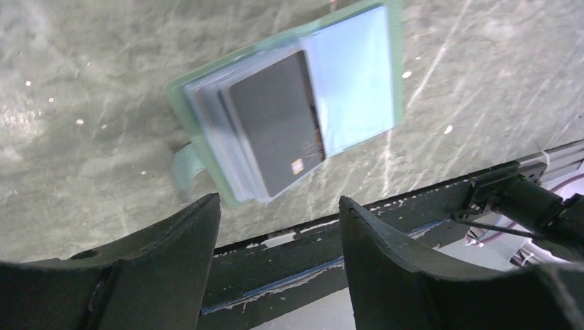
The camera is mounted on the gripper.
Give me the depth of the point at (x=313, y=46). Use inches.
The camera is 7.4 inches from the point at (x=313, y=46).
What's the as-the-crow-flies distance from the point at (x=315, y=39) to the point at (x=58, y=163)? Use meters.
I'd say 0.161 meters.
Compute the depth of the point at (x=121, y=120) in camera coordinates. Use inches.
The point at (x=121, y=120) sits about 6.5 inches away.
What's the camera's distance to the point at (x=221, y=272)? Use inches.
The camera is 10.3 inches from the point at (x=221, y=272).
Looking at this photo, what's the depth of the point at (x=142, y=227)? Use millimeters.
Close to 205 millimeters.
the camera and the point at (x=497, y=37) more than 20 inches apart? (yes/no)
No
